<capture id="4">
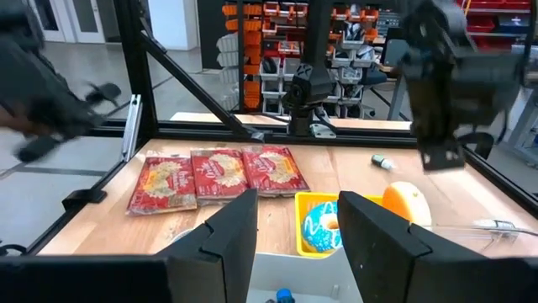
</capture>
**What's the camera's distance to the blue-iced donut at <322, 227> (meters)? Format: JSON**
{"estimate_m": 0.320}

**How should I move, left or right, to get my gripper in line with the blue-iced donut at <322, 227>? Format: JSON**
{"estimate": "right"}

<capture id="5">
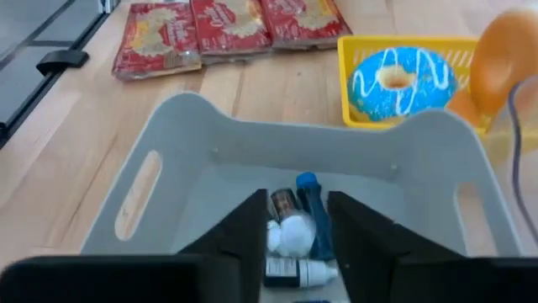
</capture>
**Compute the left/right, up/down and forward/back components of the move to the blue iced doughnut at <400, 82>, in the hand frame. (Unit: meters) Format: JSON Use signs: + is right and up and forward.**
{"right_m": 0.092, "up_m": 0.032, "forward_m": 0.123}

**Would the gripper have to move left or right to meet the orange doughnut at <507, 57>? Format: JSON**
{"estimate": "right"}

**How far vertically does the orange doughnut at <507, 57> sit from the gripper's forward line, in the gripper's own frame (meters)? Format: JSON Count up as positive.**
{"up_m": 0.052}

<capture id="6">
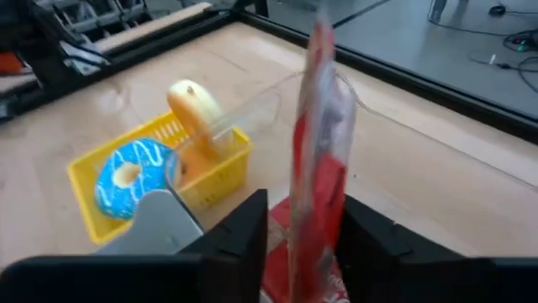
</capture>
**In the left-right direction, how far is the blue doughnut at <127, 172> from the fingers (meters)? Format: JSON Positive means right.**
{"right_m": -0.143}

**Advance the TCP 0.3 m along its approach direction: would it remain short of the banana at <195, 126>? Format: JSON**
{"estimate": false}

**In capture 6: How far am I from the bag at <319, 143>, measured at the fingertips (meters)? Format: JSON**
{"estimate_m": 0.039}

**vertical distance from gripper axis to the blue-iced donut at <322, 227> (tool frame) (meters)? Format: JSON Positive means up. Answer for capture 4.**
{"up_m": -0.140}

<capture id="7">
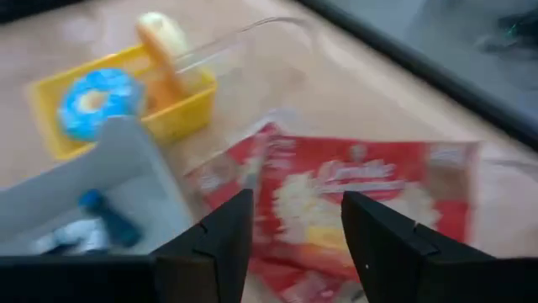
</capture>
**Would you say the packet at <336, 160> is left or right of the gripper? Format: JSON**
{"estimate": "right"}

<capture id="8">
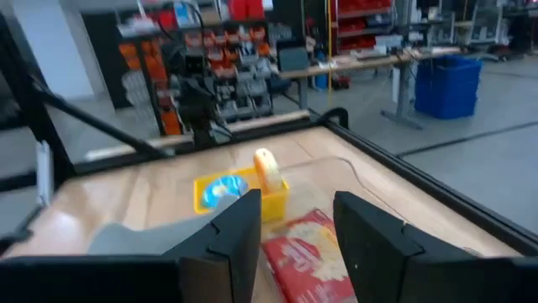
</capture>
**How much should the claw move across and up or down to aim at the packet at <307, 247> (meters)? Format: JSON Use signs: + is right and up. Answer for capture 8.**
{"right_m": 0.034, "up_m": -0.170}

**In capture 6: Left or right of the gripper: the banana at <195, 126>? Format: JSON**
{"estimate": "left"}

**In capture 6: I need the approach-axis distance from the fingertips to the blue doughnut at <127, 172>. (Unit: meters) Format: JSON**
{"estimate_m": 0.131}

